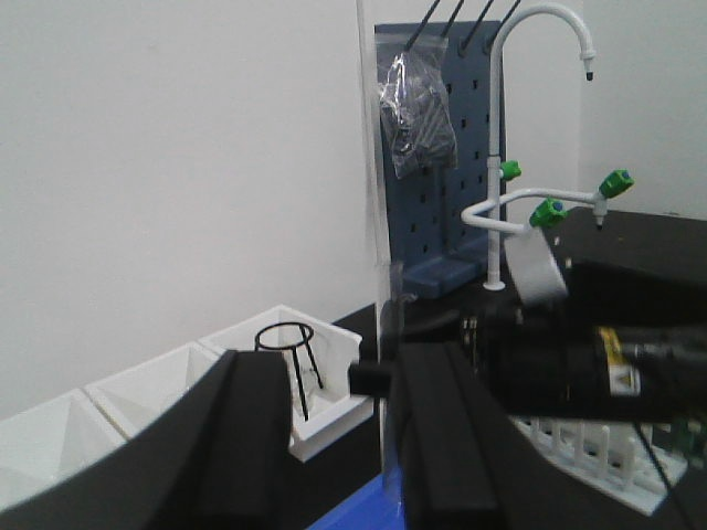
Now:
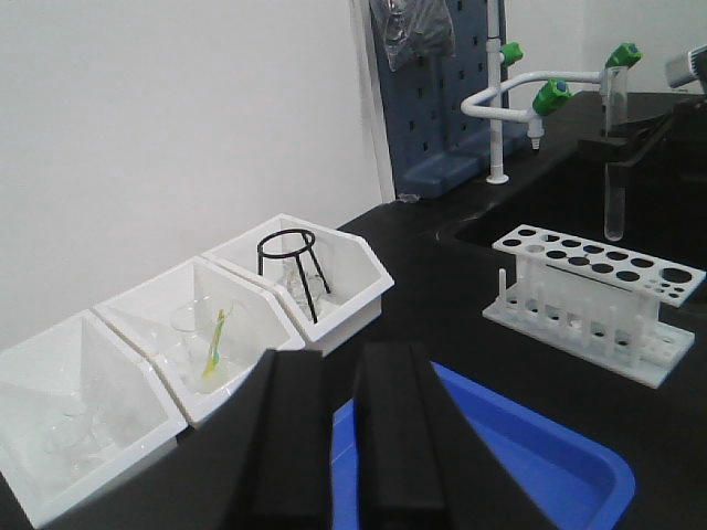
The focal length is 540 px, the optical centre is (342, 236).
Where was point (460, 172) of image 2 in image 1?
[458, 277]
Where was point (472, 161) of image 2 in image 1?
[470, 266]
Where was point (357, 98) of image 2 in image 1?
[363, 199]
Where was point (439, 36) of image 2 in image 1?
[443, 150]
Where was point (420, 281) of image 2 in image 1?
hidden
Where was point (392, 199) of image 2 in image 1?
[390, 297]
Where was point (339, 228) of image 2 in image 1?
[337, 322]
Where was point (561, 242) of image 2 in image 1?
hidden
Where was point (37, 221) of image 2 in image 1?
[42, 296]
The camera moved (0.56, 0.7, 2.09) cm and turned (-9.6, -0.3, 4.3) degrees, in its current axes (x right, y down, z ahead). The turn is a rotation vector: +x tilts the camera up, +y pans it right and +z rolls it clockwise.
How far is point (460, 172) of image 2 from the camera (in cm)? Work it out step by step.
Same point in image 1: (458, 277)
Lens distortion: small
Without the rotation = (458, 277) rotated by (9.6, 0.3, -4.3) degrees = (461, 177)
Parallax in y = 177 - 172 = 5 px, too small to triangulate
Depth ~ 109.0 cm
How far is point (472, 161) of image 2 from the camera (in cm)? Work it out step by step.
Same point in image 1: (470, 266)
Lens distortion: small
Without the rotation = (470, 266) rotated by (9.6, 0.3, -4.3) degrees = (472, 165)
Parallax in y = 165 - 161 = 4 px, too small to triangulate
Depth ~ 111.4 cm
